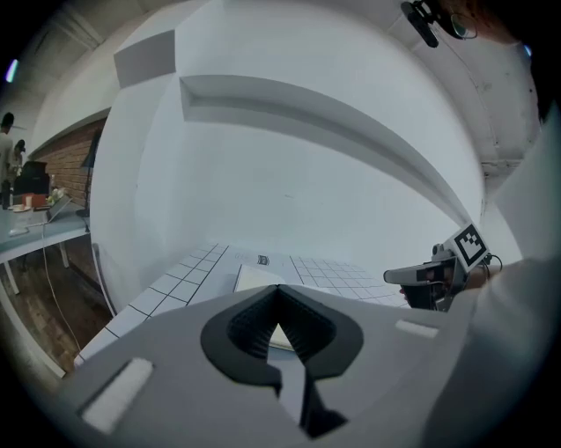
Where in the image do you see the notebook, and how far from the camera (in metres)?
(256, 280), 0.316 metres

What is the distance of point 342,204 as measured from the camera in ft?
2.160

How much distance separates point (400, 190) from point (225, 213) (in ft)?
3.575

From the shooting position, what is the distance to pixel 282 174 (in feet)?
1.930

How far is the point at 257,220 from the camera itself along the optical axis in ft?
1.989

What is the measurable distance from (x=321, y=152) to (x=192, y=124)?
65.5 centimetres

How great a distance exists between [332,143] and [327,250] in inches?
22.38

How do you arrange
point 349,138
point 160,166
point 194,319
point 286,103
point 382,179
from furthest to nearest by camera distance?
1. point 382,179
2. point 349,138
3. point 286,103
4. point 160,166
5. point 194,319

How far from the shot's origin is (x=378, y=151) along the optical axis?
2.108 ft

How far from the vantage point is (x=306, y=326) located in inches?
2.62

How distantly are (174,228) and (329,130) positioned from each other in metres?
0.927

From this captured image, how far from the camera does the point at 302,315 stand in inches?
2.75

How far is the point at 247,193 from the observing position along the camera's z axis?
0.580 m

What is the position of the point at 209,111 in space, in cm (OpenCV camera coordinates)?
(-34.6, -54.9, 48.1)

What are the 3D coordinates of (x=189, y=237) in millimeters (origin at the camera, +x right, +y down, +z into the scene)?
(-439, 65, 570)

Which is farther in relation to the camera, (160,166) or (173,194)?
(173,194)

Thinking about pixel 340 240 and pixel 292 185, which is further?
pixel 340 240

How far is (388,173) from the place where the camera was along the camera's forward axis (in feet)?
2.222
